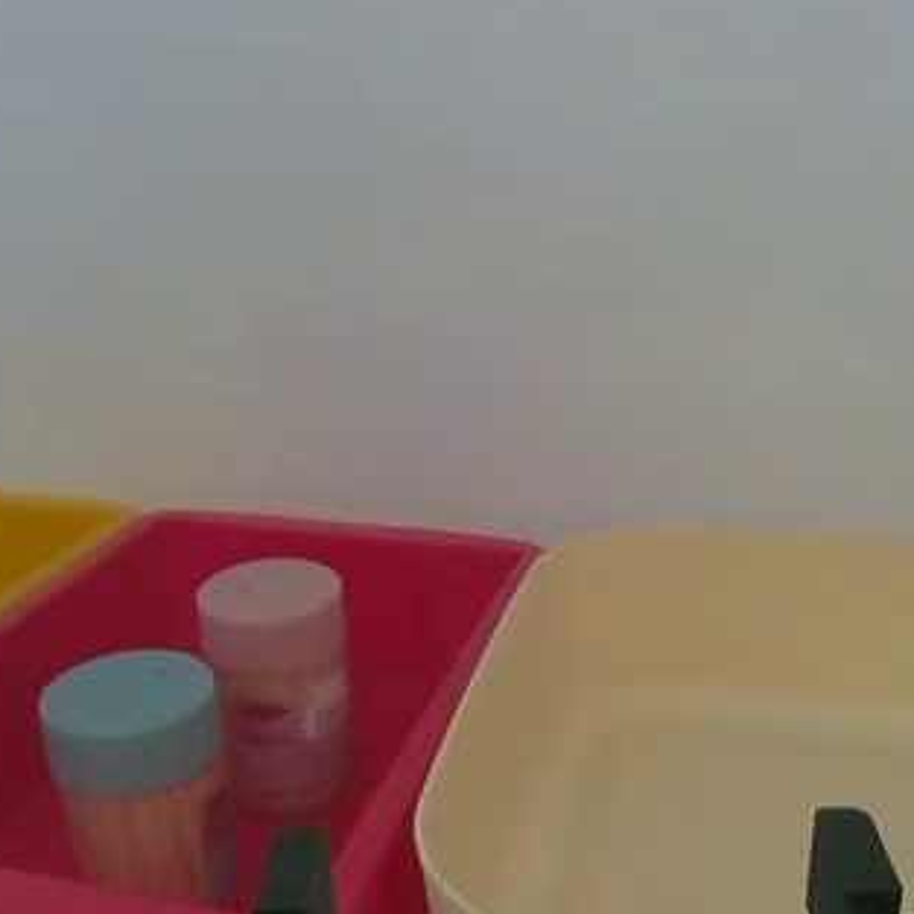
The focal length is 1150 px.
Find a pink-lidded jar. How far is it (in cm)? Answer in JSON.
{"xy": [273, 623], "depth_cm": 37.7}
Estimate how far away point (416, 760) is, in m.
0.33
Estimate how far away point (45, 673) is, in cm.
41.9
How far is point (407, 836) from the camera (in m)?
0.32
